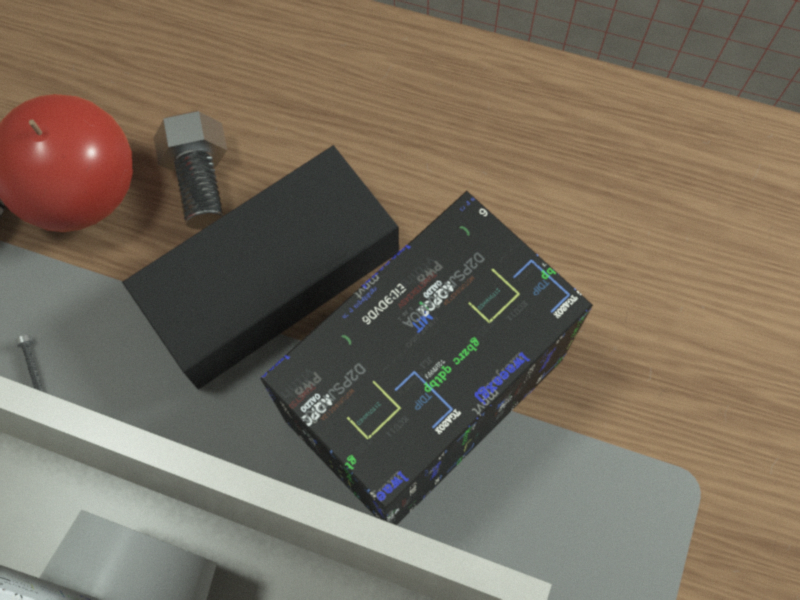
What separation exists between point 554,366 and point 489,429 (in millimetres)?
46

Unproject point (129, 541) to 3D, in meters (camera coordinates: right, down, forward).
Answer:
(-0.105, 0.094, 0.379)

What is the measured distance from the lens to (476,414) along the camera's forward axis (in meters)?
0.383

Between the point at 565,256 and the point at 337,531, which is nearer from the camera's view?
the point at 337,531

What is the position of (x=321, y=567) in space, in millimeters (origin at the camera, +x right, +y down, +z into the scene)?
(-36, 122, 446)

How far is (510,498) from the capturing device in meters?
0.458

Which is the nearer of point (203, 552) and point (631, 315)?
point (203, 552)

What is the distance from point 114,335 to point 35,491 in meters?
0.083

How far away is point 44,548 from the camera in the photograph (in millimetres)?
450

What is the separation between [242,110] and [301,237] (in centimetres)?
10.4

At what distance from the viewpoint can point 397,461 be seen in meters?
0.377

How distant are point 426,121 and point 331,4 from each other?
91 millimetres

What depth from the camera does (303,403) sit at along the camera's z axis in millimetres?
385

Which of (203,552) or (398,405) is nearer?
(398,405)

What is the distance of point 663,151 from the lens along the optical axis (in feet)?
1.699

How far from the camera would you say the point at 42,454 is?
464 millimetres

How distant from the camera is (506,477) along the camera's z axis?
1.514ft
